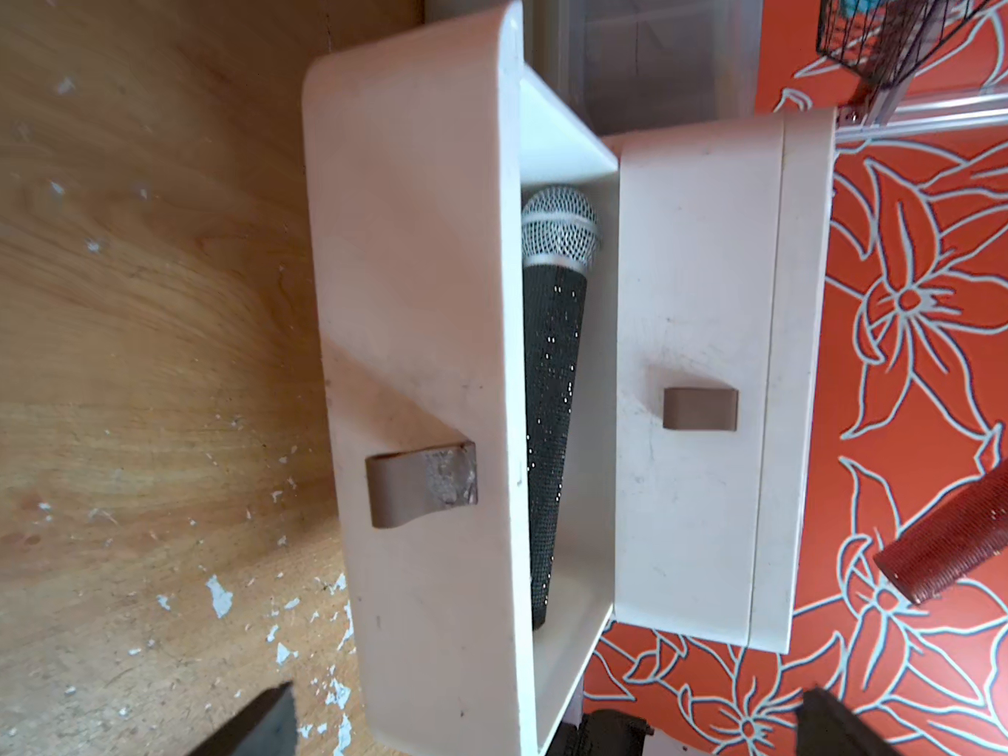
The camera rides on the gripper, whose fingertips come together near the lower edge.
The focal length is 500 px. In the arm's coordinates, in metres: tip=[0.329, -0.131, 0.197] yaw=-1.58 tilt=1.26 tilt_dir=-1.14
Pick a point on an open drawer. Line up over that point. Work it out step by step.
Open drawer: pixel (421, 308)
Where the gripper would land: (0, 593)
Gap right in the image ≈ 0.056 m
Gap up in the image ≈ 0.086 m
Image right, in the arm's axes = (cos(yaw), sin(yaw)) = (cos(-1.58), sin(-1.58)) = (-0.009, -1.000)
Image up, in the arm's axes = (-sin(yaw), cos(yaw)) = (1.000, -0.009)
Move = gap right × image right + gap up × image up = 0.056 × (-0.009, -1.000) + 0.086 × (1.000, -0.009) = (0.085, -0.057) m
Goal = tip + move = (0.329, -0.131) + (0.085, -0.057) = (0.414, -0.188) m
Distance to move = √(0.085² + (-0.057)²) = 0.102 m
Lined up to begin with (within 0.02 m)? 0.102 ≥ 0.02, so no
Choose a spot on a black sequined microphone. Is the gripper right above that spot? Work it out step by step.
Black sequined microphone: pixel (546, 385)
Where the gripper would land: (0, 593)
Gap right in the image ≈ 0.171 m
Gap up in the image ≈ 0.066 m
Image right, in the arm's axes = (cos(yaw), sin(yaw)) = (cos(-1.58), sin(-1.58)) = (-0.009, -1.000)
Image up, in the arm's axes = (-sin(yaw), cos(yaw)) = (1.000, -0.009)
Move = gap right × image right + gap up × image up = 0.171 × (-0.009, -1.000) + 0.066 × (1.000, -0.009) = (0.064, -0.172) m
Goal = tip + move = (0.329, -0.131) + (0.064, -0.172) = (0.393, -0.303) m
Distance to move = √(0.064² + (-0.172)²) = 0.184 m
Lined up (within 0.02 m)? 0.184 ≥ 0.02, so no
